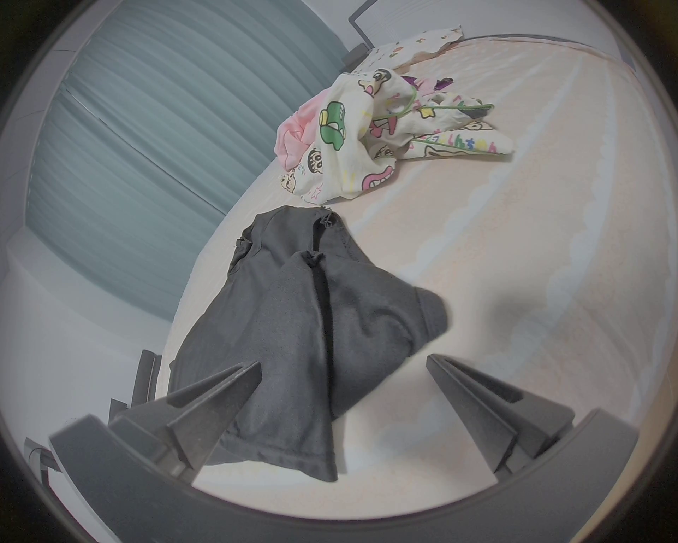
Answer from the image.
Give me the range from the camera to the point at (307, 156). around 21.9 cm
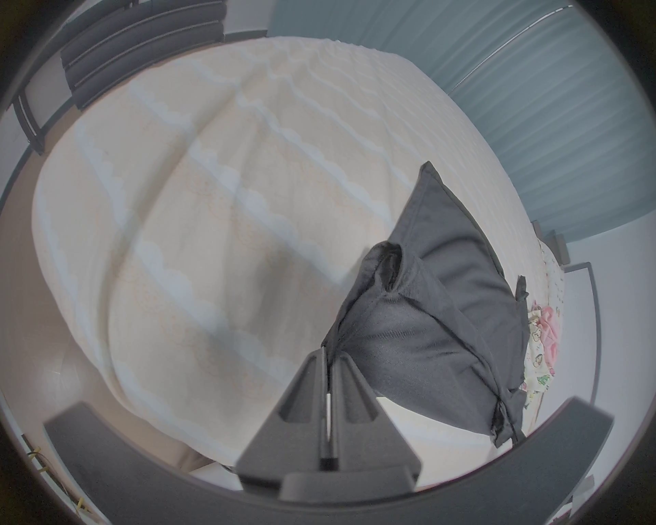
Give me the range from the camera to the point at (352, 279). around 13.8 cm
